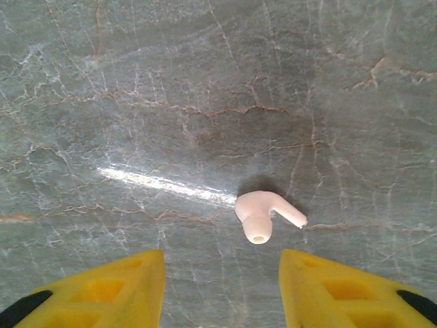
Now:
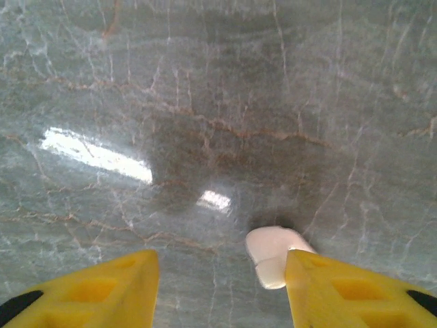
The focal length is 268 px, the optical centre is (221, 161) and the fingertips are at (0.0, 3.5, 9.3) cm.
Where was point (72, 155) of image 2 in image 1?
[89, 154]
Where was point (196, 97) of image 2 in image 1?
[168, 91]
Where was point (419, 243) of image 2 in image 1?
[400, 192]
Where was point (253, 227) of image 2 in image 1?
[239, 195]
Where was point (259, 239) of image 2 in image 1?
[246, 205]
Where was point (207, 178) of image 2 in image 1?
[192, 157]
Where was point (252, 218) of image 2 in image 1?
[237, 187]
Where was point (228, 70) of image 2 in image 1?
[187, 64]
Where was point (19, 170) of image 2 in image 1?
[56, 173]
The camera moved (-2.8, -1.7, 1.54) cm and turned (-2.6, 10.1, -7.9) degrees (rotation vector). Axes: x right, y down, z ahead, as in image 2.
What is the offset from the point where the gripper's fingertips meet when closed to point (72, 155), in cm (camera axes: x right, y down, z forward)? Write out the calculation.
In image 1: (89, 154)
Lens distortion: small
With the camera's turn undone = (89, 154) rotated by (2.6, -10.1, 7.9) degrees = (27, 117)
Parallax in x = 27 - 72 = -45 px
Pixels from centre = 27 - 221 = -194 px
Depth = (focal length * move right - pixels from centre * move ahead) / parallax = (268 * (-2.8) - (-194) * 1.54) / (-45) = (-750.4 - (-298.76)) / (-45) = -451.64 / (-45) = 10.0 cm
Right of the camera = (x - centre x) * depth / focal length = (72 - 221) * 10.0 / 268 = -5.6 cm
Down from the camera = (y - centre y) * depth / focal length = (155 - 161) * 10.0 / 268 = -0.2 cm
From the fingertips = (right, down, depth) - fingertips = (-5.6, -0.2, 10.0) - (0.0, 3.5, 9.3) = (-5.6, -3.7, 0.7) cm
Between the fingers? no
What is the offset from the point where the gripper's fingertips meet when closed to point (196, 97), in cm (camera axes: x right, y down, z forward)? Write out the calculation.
In image 1: (168, 91)
Lens distortion: small
With the camera's turn undone = (168, 91) rotated by (2.6, -10.1, 7.9) degrees = (128, 64)
Parallax in x = 128 - 196 = -68 px
Pixels from centre = 128 - 221 = -93 px
Depth = (focal length * move right - pixels from centre * move ahead) / parallax = (268 * (-2.8) - (-93) * 1.54) / (-68) = (-750.4 - (-143.22)) / (-68) = -607.18 / (-68) = 8.9 cm
Right of the camera = (x - centre x) * depth / focal length = (196 - 221) * 8.9 / 268 = -0.8 cm
Down from the camera = (y - centre y) * depth / focal length = (97 - 161) * 8.9 / 268 = -2.1 cm
From the fingertips = (right, down, depth) - fingertips = (-0.8, -2.1, 8.9) - (0.0, 3.5, 9.3) = (-0.8, -5.6, -0.4) cm
Between the fingers? no
